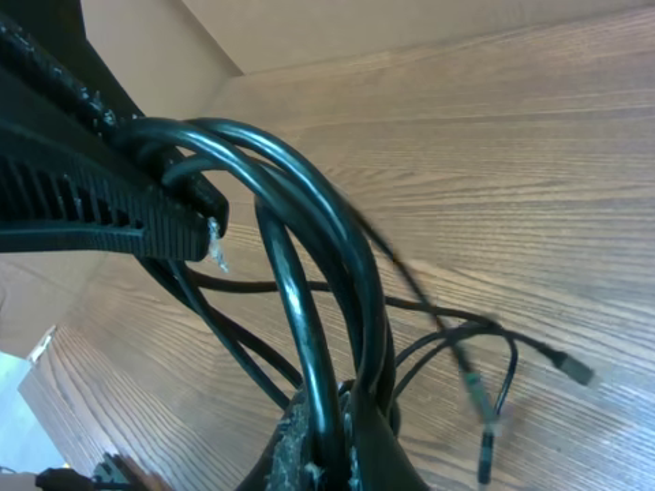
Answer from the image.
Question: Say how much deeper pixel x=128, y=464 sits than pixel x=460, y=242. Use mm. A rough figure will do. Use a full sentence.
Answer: Relative to pixel x=460, y=242, pixel x=128, y=464 is further back by 112 mm.

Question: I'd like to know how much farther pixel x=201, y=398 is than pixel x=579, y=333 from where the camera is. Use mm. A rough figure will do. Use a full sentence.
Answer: Pixel x=201, y=398 sits deeper in the scene than pixel x=579, y=333, by 213 mm.

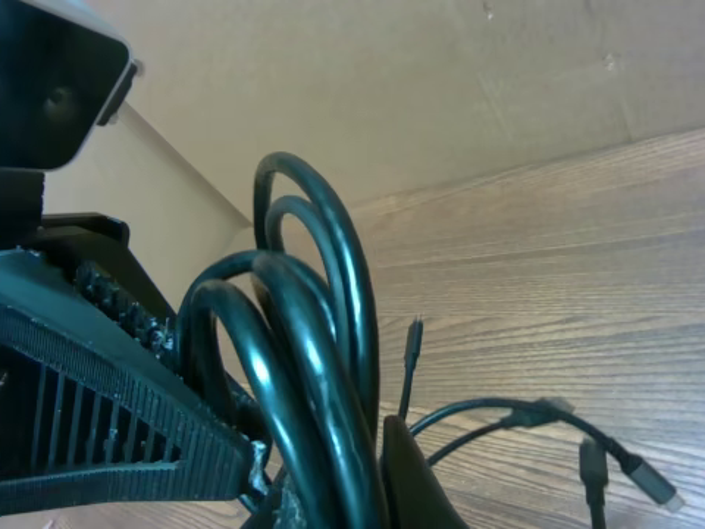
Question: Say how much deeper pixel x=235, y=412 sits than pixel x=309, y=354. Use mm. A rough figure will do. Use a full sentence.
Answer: Relative to pixel x=309, y=354, pixel x=235, y=412 is further back by 40 mm.

